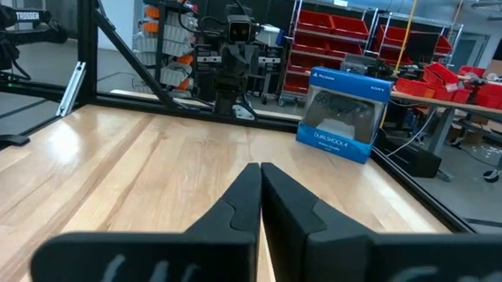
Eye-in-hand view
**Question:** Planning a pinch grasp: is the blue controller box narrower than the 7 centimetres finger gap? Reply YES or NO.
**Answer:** NO

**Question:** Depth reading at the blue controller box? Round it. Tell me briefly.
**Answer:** Around 61 centimetres.

